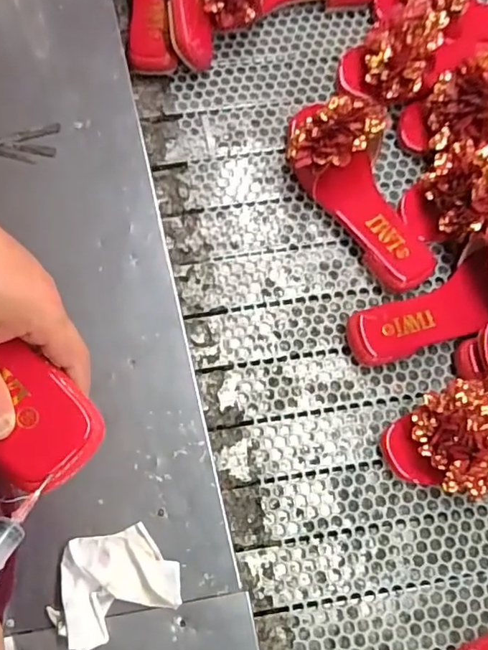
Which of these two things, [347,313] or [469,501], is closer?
[469,501]

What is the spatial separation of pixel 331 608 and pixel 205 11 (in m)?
0.718

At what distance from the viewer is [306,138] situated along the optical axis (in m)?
0.672

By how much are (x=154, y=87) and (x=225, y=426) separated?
44.3 cm

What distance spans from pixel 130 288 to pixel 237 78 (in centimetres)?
33.0

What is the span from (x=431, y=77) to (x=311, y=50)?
161mm

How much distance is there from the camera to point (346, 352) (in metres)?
0.626

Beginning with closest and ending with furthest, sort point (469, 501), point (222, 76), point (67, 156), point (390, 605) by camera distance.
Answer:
point (390, 605), point (469, 501), point (67, 156), point (222, 76)

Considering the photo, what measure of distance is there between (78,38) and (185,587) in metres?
0.641

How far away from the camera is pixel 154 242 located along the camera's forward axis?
2.006ft

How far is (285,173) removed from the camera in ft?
2.326

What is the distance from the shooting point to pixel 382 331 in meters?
0.614

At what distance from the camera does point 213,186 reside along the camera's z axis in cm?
69.2

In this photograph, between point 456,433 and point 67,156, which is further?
point 67,156

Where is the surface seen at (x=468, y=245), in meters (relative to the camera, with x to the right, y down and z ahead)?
(0.239, -0.075, 0.654)

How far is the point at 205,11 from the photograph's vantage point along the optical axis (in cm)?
75.3

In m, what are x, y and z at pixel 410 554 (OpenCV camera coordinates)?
(0.173, 0.244, 0.544)

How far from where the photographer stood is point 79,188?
627 mm

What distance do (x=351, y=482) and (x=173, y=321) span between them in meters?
0.257

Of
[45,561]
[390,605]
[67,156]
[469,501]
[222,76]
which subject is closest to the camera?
[45,561]

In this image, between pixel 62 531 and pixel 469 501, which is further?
pixel 469 501

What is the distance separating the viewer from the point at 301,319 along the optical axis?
0.636 metres

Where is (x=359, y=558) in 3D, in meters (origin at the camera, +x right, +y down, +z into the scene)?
(0.119, 0.246, 0.532)
